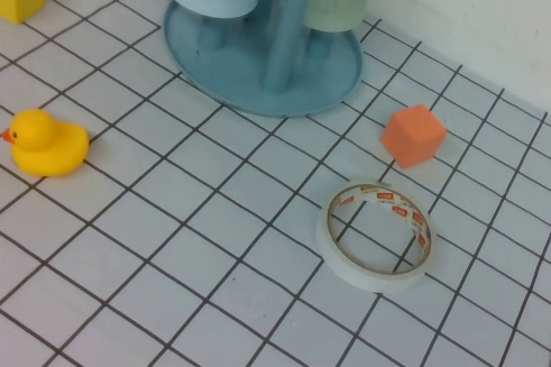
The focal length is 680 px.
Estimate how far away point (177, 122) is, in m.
0.549
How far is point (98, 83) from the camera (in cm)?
55.0
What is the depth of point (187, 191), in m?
0.509
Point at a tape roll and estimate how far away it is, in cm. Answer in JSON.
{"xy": [370, 280], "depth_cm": 49.1}
